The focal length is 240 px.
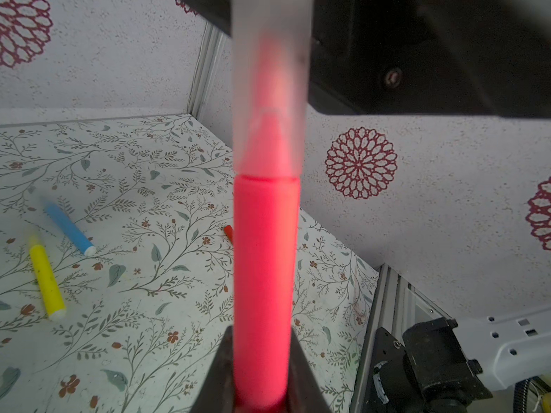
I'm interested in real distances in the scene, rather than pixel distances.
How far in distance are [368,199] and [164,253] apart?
49.6cm

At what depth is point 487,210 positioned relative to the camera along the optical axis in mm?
517

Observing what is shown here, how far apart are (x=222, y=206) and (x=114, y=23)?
1.407 feet

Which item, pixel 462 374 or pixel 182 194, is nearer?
pixel 462 374

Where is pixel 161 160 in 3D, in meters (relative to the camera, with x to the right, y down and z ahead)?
(-0.263, -0.099, 0.526)

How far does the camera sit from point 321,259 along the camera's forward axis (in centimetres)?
54.9

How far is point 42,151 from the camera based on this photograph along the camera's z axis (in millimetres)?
393

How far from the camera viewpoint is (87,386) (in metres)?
0.23

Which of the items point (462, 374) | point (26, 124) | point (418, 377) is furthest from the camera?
point (26, 124)

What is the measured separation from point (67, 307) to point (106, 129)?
1.282 feet

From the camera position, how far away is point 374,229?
0.64m

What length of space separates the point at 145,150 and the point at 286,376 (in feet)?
1.88

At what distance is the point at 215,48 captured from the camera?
0.68 meters

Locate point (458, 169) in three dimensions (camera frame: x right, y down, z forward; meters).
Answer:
(0.381, -0.072, 0.517)

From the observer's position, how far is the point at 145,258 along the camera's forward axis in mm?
353

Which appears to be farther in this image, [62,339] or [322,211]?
[322,211]

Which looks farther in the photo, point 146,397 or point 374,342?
point 374,342

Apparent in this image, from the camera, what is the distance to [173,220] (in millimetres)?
427

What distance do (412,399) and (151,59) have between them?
2.709ft

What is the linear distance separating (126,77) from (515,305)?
102.2 centimetres

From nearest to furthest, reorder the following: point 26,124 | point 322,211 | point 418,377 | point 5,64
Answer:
1. point 418,377
2. point 5,64
3. point 26,124
4. point 322,211

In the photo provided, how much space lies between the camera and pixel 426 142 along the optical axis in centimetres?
52.7

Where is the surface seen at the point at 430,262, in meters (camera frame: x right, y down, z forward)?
(0.375, 0.127, 0.604)
